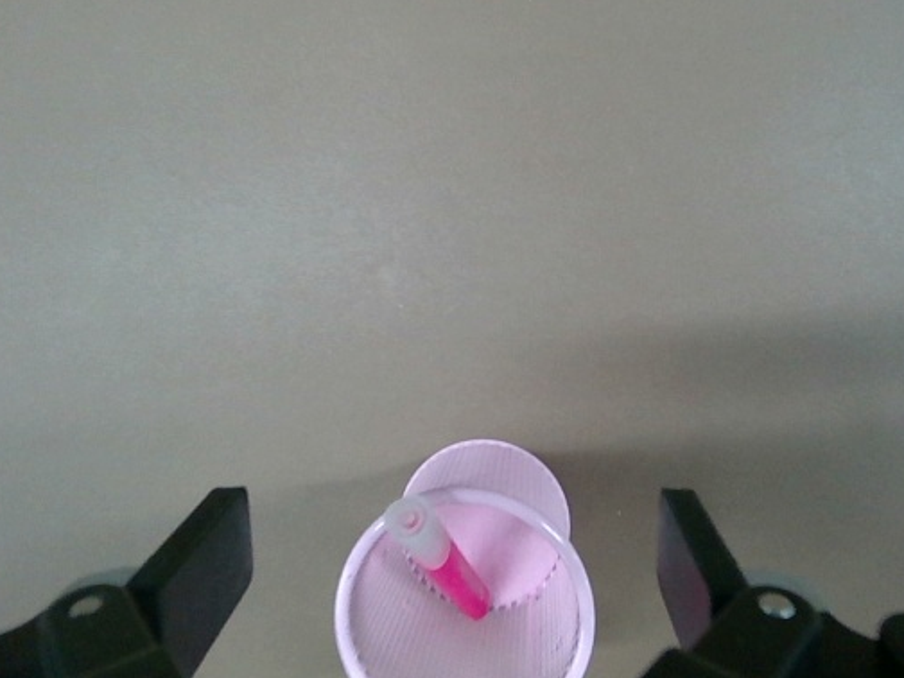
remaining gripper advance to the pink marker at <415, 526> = 0.061 m.
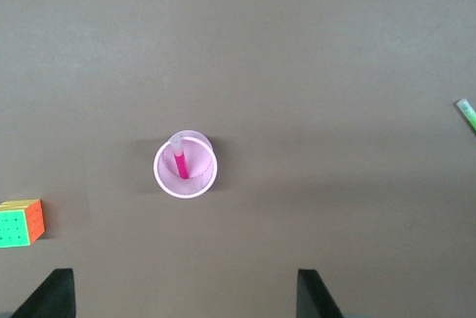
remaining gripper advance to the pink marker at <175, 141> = 0.379 m.
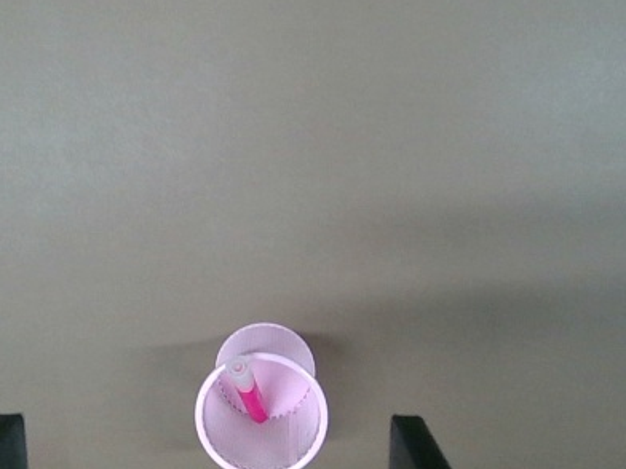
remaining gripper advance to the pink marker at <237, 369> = 0.241 m.
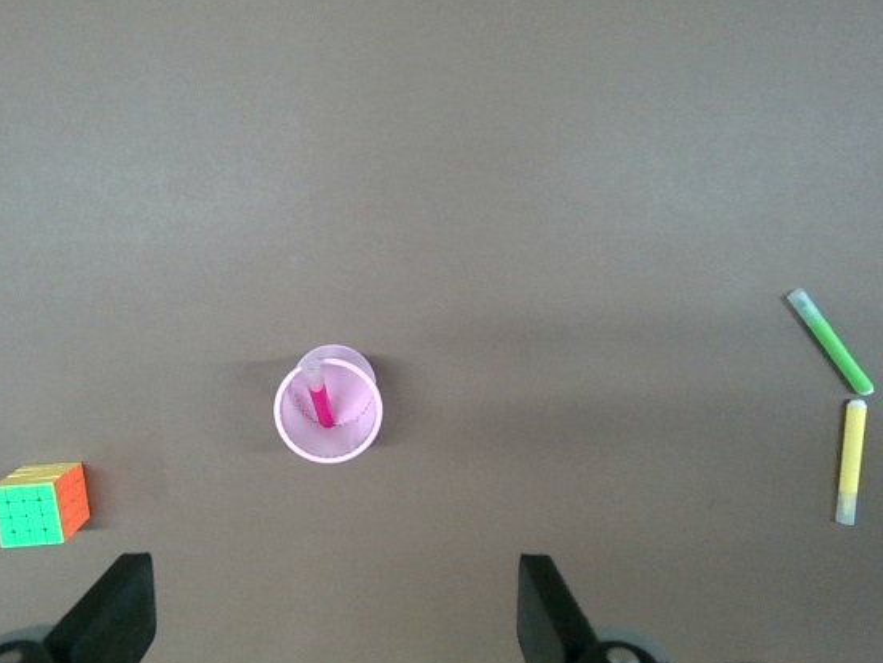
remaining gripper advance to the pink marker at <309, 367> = 0.341 m.
